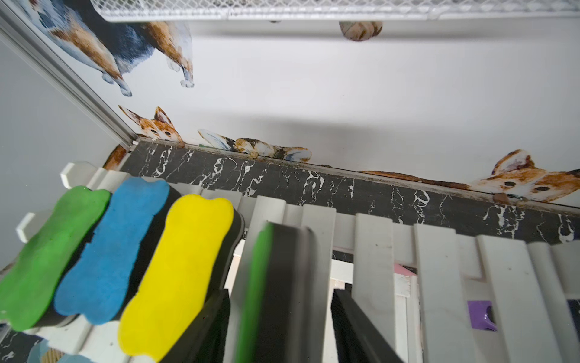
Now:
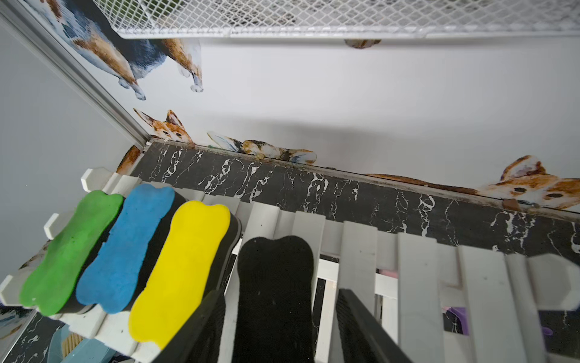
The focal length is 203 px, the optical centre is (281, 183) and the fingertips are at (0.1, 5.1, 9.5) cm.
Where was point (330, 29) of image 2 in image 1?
[338, 10]
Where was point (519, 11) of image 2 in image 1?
out of view
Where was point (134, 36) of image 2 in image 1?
[121, 19]
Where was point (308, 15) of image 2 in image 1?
out of view
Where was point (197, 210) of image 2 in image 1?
[196, 204]
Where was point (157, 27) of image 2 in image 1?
[147, 8]
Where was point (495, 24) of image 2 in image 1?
[511, 4]
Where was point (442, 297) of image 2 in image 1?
[466, 291]
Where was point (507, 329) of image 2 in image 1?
[538, 322]
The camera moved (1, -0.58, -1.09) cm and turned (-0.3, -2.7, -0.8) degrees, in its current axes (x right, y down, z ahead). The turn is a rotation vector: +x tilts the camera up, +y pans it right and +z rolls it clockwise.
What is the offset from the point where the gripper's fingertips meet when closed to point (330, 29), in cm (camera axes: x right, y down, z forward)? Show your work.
Same point in image 1: (338, 10)
Lens distortion: small
Corrected for the turn = (338, 10) rotated by (0.3, 2.7, 0.8) degrees = (351, 6)
Disparity in y = 6 - 29 = -23 px
Pixels from centre = 6 - 183 = -177 px
Depth = (focal length × move down - pixels from centre × move ahead) / disparity = (203 × (-0.58) - (-177) × (-1.09)) / (-23) = (-117.74 - 192.93) / (-23) = -310.67 / (-23) = 13.5 cm
Right of the camera ≈ 3.3 cm
Down from the camera ≈ -9.6 cm
From the fingertips = (right, down, depth) - fingertips = (3.3, -9.6, 13.5) - (0.1, 5.1, 9.5) = (3.2, -14.7, 4.0) cm
Between the fingers? no
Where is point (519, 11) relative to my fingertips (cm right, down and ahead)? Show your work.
Same point in image 1: out of view, so can't triangulate
Estimated depth ≈ 11.4 cm
Right of the camera ≈ 13.4 cm
Down from the camera ≈ -9.0 cm
From the fingertips = (right, down, depth) - fingertips = (13.4, -9.0, 11.4) - (0.1, 5.1, 9.5) = (13.3, -14.1, 1.9) cm
Between the fingers? no
